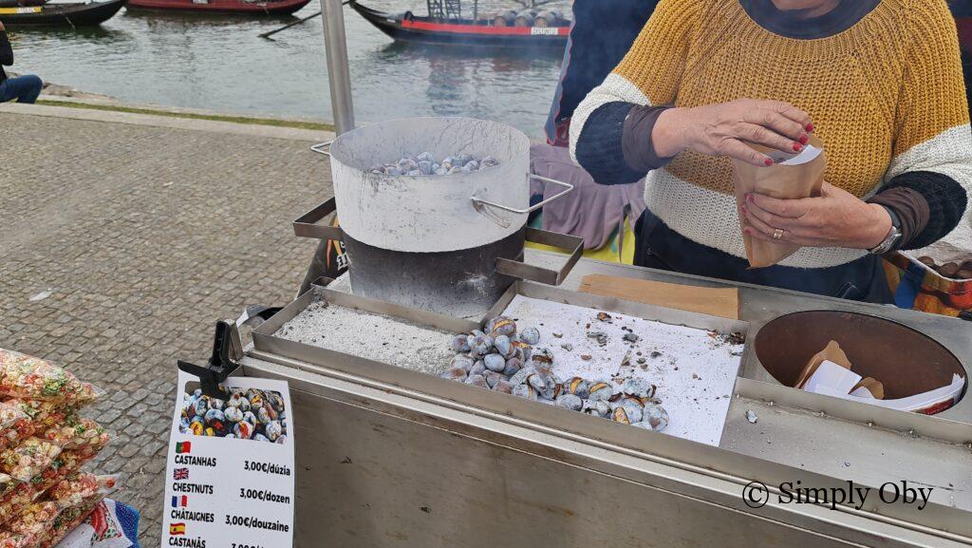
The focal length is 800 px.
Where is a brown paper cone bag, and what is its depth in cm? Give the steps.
Position in the image: (775, 189)
Endpoints: (750, 266), (811, 135)
Size in the image = √((811 - 750)² + (266 - 135)²) = 145 px
Real size ≈ 22.0 cm
Distance from the camera = focal length × real size / size in the image = 800 × 22.0 / 145 = 121.4 cm
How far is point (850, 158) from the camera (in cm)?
139.6
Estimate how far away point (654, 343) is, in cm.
133.5
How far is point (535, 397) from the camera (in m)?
1.207
